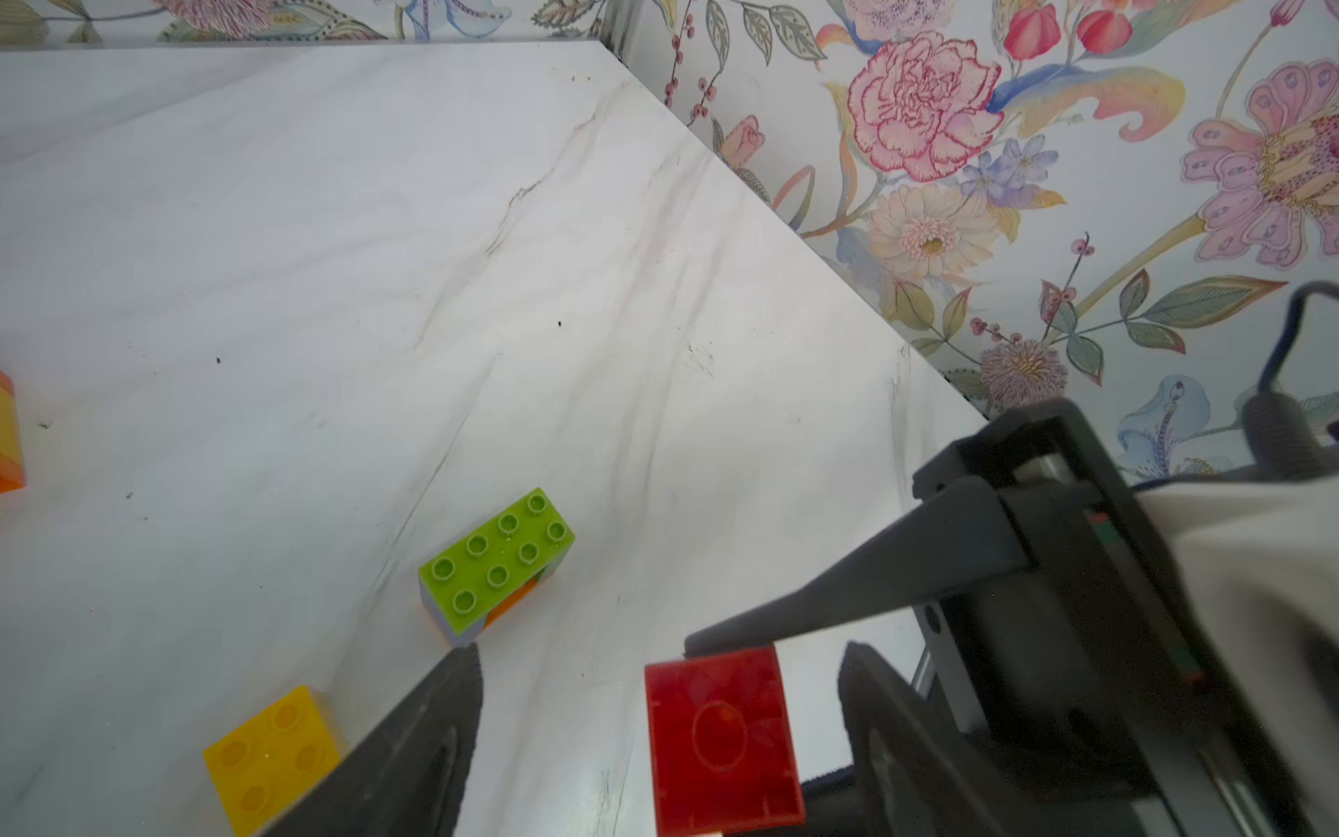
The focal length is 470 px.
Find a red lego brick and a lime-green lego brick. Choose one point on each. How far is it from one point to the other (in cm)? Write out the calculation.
Red lego brick: at (722, 754), depth: about 10.3 cm
Lime-green lego brick: at (481, 570), depth: about 21.1 cm
Offset across the image: about 9.5 cm
Depth offset = 21.1 - 10.3 = 10.8 cm
Distance = sqrt(offset across the image^2 + depth offset^2) = sqrt(9.5^2 + 10.8^2) = 14.4 cm
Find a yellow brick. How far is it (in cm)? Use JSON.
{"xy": [281, 751], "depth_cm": 17.2}
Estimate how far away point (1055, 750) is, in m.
0.100
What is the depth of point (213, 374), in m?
0.263
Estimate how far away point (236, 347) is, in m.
0.275
